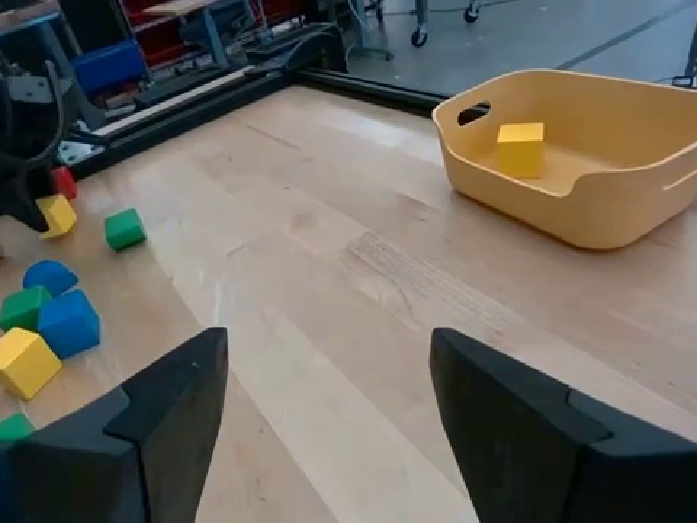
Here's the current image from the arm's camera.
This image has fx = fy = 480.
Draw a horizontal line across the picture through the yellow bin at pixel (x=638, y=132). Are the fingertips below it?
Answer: Yep.
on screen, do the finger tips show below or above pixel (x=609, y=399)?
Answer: Above.
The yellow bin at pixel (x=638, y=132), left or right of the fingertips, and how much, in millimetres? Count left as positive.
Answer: -215
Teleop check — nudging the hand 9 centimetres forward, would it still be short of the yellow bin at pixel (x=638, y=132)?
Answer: Yep.
